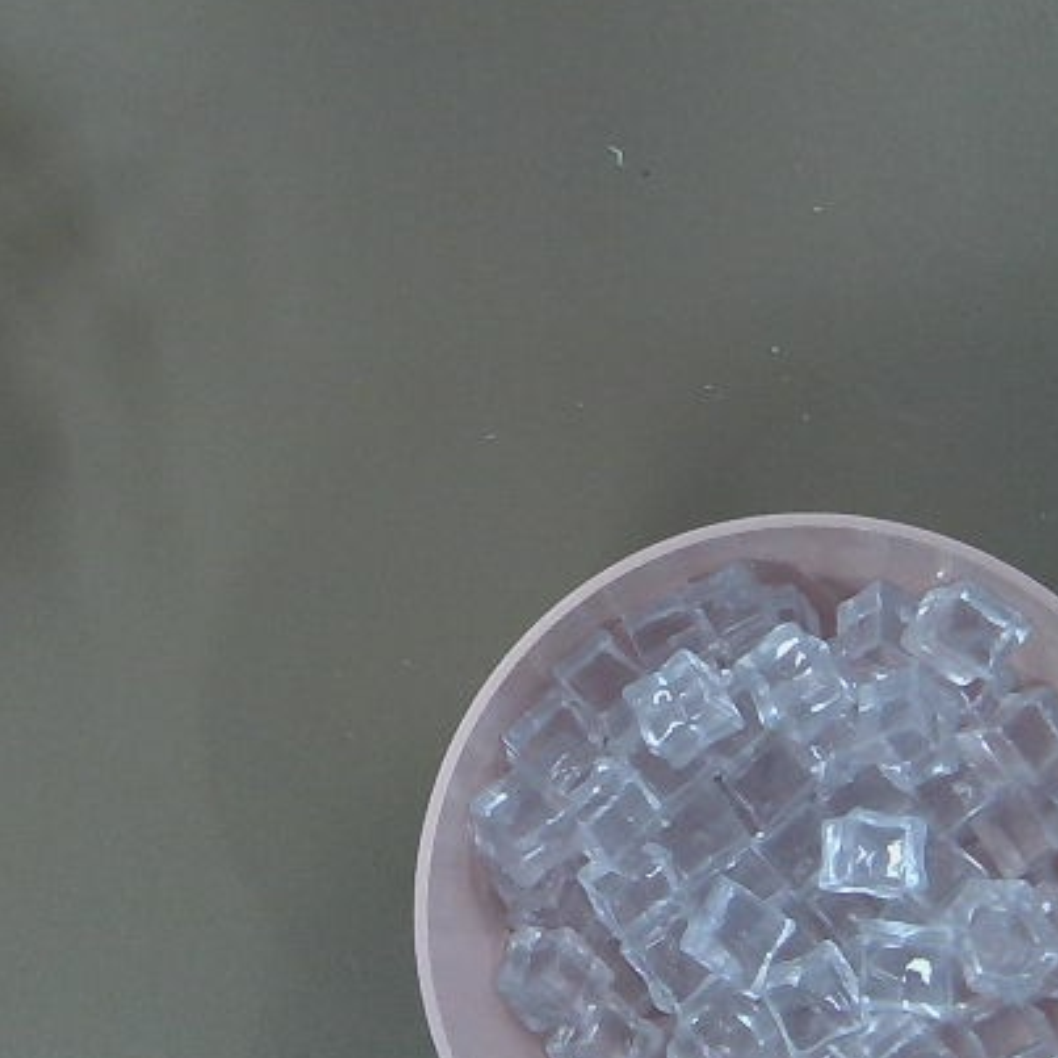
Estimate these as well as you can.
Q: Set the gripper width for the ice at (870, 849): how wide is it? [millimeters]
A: 27
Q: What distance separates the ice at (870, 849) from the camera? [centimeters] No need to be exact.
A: 33
